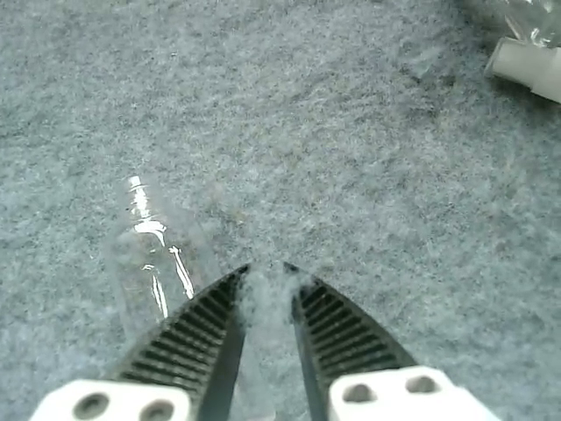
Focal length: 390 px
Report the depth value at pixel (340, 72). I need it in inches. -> That's 8.4 inches.
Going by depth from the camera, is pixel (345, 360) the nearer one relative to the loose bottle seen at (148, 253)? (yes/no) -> Yes
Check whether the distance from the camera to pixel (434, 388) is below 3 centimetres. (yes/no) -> No
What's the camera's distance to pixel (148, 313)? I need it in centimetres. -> 18.0 centimetres, roughly.
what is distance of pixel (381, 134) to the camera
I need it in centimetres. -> Pixel (381, 134) sits about 19.9 centimetres away.
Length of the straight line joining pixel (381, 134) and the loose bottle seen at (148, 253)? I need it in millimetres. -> approx 128 millimetres
